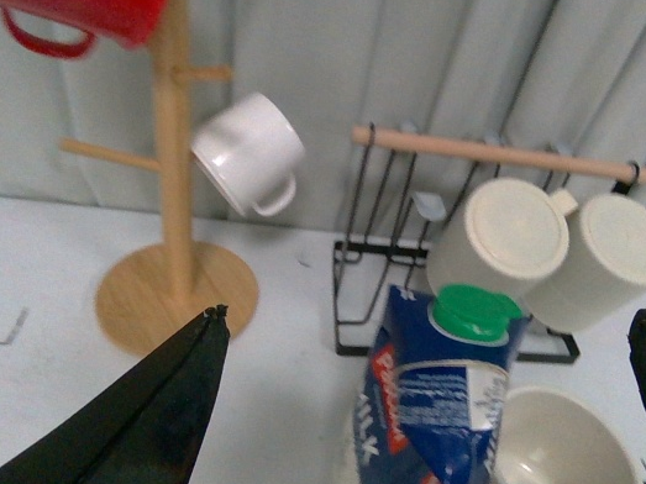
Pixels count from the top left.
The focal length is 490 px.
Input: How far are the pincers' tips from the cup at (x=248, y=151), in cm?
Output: The gap is 26.5 centimetres.
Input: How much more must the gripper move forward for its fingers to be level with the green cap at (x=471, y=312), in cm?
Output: The green cap at (x=471, y=312): 7.1 centimetres.
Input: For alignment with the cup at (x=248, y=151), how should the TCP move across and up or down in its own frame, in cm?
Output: The sideways and vertical offset from the gripper's axis to the cup at (x=248, y=151) is 9.5 centimetres to the left and 6.7 centimetres down.
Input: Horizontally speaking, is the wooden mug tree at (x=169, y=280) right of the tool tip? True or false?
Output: False
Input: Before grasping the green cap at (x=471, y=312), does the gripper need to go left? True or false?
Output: False
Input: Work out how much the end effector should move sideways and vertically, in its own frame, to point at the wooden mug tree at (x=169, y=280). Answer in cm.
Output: Move the gripper 17.2 centimetres to the left and 17.7 centimetres down.
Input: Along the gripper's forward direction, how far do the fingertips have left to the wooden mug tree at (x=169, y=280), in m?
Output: Approx. 0.234 metres.
